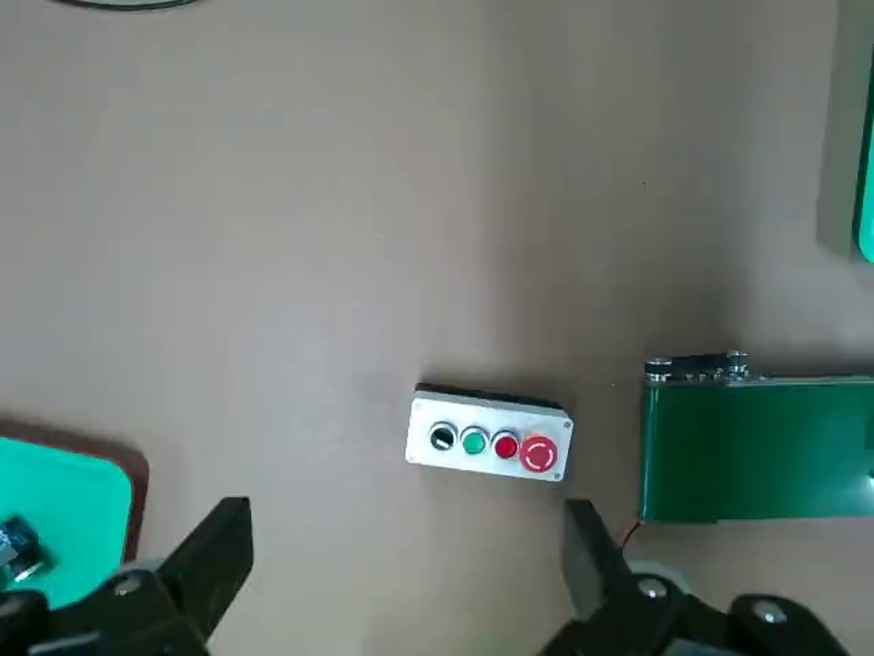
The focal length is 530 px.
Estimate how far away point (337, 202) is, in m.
0.583
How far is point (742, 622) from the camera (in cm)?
8.9
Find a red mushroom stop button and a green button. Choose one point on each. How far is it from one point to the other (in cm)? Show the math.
Red mushroom stop button: pixel (538, 454), depth ≈ 54.0 cm
Green button: pixel (474, 440), depth ≈ 54.7 cm
Gap across the image ≈ 6.6 cm
Depth gap = 54.7 − 54.0 = 0.7 cm
Distance = √(gap across the image² + depth gap²) = √(6.6² + 0.7²) = 6.6 cm
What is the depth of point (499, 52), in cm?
56.0
